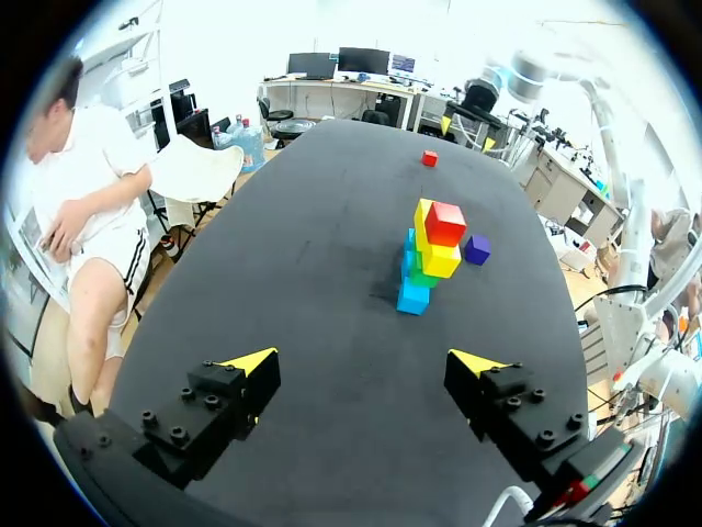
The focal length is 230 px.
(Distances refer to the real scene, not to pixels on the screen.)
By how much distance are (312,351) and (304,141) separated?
55.1 centimetres

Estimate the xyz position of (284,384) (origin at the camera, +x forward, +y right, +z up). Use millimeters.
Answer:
(203, -78, -117)

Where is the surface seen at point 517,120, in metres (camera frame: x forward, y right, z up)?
(1.773, 1.767, 1.687)

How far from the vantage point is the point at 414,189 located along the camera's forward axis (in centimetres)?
44.5

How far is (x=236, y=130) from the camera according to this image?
153.0 centimetres

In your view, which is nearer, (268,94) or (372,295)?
(372,295)

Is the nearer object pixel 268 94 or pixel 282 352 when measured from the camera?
pixel 282 352

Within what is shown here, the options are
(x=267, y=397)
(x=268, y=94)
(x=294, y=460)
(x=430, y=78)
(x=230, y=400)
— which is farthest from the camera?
(x=268, y=94)

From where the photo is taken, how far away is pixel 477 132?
2.189m

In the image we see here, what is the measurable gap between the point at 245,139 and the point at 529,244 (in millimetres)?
2001

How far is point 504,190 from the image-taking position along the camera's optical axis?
530 millimetres

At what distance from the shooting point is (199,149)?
3.285 feet

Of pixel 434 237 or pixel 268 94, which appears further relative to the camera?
pixel 268 94

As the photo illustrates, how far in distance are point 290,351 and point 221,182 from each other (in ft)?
3.793

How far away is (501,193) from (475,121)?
20.7cm

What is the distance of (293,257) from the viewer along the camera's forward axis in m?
0.302

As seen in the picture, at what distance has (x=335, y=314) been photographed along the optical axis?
25.9cm

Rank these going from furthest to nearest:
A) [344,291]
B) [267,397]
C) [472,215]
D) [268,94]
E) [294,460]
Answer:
[268,94], [472,215], [344,291], [294,460], [267,397]

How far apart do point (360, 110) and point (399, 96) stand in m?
0.889

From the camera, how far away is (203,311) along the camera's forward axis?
23.5cm

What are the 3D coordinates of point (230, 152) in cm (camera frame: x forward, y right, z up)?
(109.0, -78.0, 69.5)

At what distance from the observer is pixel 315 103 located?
259.6 centimetres

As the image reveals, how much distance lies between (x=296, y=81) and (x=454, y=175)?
241.3cm
